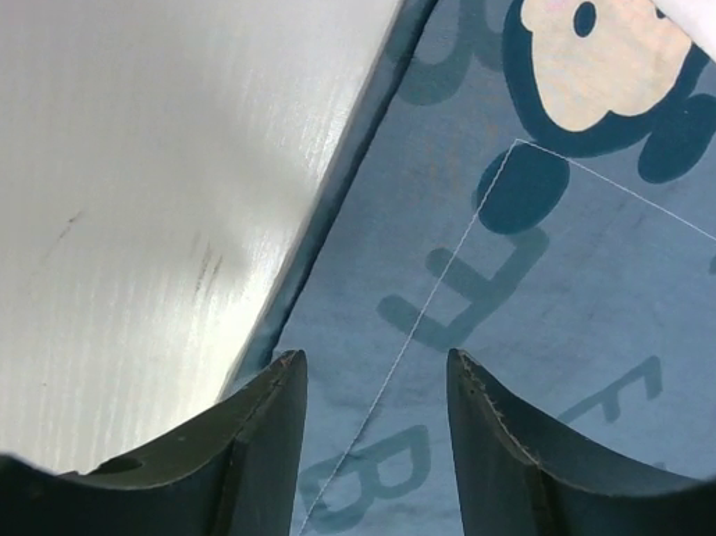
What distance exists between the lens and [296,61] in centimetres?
14.0

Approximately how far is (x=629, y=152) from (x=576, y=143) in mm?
24

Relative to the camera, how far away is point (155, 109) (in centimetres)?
13.5

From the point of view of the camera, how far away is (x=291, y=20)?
0.136m

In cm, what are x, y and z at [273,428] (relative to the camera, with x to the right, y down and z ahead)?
(-1.6, 3.1, 10.2)

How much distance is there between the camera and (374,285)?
7.01 inches

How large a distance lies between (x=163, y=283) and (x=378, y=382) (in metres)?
0.085

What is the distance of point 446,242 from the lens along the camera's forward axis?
18.0 centimetres

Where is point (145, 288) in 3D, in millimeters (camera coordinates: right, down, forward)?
(-60, 6, 154)

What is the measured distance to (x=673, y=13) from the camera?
17.0 cm

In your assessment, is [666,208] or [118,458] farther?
[666,208]

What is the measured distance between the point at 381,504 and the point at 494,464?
16.0 centimetres

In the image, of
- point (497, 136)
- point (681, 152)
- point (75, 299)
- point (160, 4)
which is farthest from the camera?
point (681, 152)

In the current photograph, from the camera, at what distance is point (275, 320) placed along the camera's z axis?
0.564 ft

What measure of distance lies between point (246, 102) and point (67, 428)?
0.370ft

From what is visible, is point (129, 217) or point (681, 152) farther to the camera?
point (681, 152)

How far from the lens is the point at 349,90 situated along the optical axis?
14.8 cm

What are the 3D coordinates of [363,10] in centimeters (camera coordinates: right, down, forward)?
(0.1, -6.5, 14.0)

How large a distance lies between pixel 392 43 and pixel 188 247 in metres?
0.078

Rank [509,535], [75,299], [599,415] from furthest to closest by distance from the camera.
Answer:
1. [599,415]
2. [75,299]
3. [509,535]

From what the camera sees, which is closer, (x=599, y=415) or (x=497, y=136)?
(x=497, y=136)

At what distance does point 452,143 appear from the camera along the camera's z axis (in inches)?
6.49

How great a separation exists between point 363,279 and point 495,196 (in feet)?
0.169
